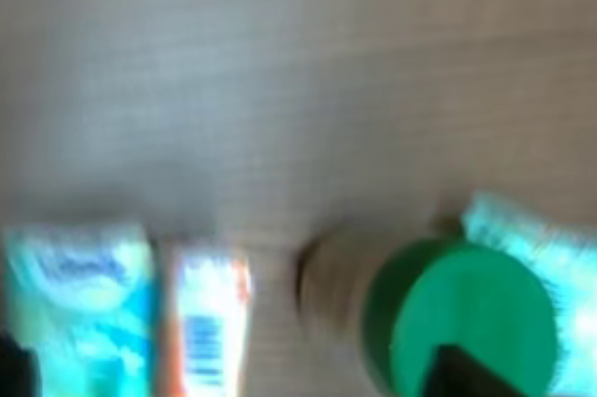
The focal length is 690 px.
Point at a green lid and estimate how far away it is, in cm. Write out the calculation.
Location: (457, 296)
Endpoints: (363, 333), (554, 313)
Apparent size = sqrt((554 - 363)^2 + (333 - 313)^2) = 192 px
True size: about 6.5 cm
Depth = focal length * true size / apparent size = 690 * 6.5 / 192 = 23.4 cm
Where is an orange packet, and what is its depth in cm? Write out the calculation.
Location: (211, 277)
Endpoints: (168, 357), (245, 357)
Apparent size = 245 - 168 = 77 px
True size: about 2.6 cm
Depth = focal length * true size / apparent size = 690 * 2.6 / 77 = 23.3 cm
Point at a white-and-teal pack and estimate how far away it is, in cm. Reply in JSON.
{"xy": [79, 268], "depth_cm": 23.9}
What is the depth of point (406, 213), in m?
0.311
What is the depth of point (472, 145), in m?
0.320
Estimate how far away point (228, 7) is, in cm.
29.0
